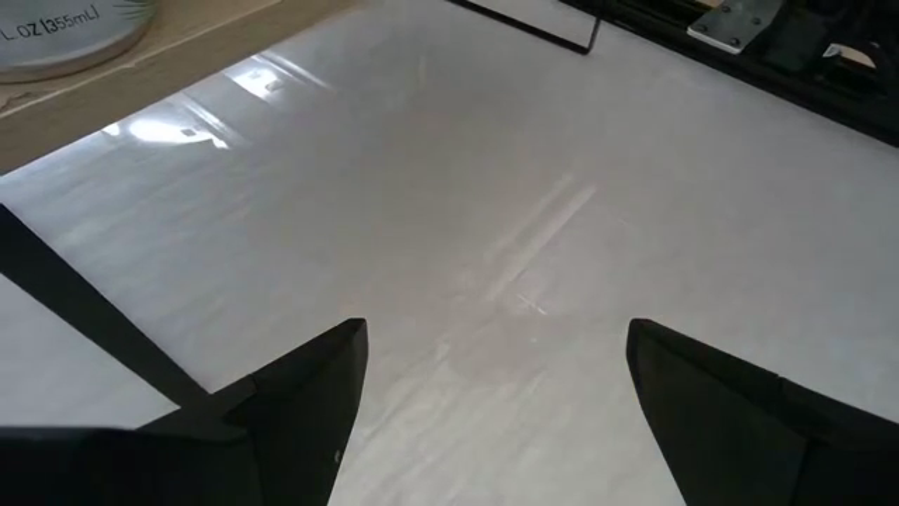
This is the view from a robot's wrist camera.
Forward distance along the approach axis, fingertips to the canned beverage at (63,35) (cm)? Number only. 1.5
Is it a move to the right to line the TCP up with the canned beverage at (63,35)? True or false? False.
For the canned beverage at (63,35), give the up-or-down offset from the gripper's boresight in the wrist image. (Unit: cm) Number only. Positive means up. 6.8
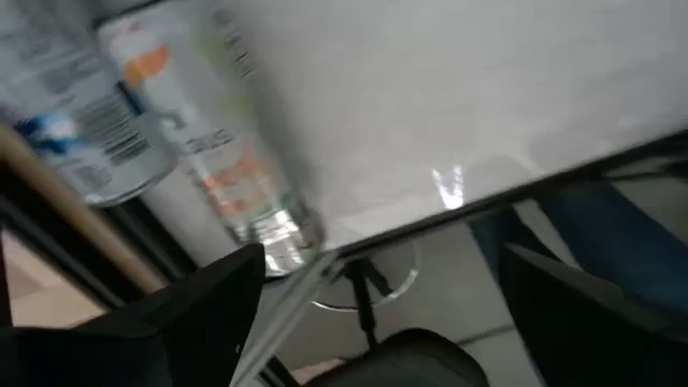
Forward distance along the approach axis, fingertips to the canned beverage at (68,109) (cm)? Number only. 5.6
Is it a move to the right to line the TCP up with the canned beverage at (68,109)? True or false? False.
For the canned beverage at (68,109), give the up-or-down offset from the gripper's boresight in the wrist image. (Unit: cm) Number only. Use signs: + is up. 4.0
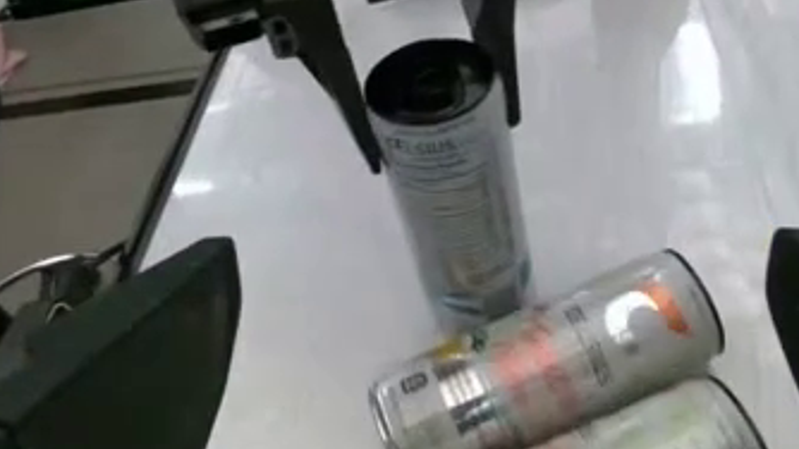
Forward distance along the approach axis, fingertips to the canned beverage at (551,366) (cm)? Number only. 17.8
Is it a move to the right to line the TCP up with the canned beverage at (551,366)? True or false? True.
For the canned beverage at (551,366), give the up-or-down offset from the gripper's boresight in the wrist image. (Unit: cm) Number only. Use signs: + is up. -14.7
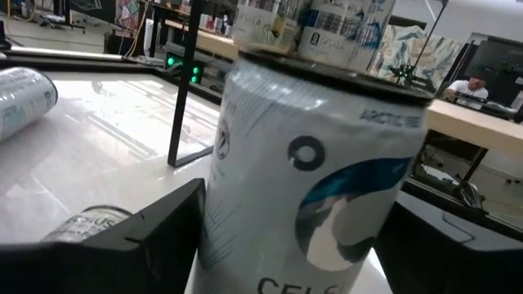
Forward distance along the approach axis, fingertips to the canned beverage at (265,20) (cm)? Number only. 15.2
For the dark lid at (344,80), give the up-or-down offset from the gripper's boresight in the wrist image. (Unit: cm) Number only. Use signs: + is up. 4.9
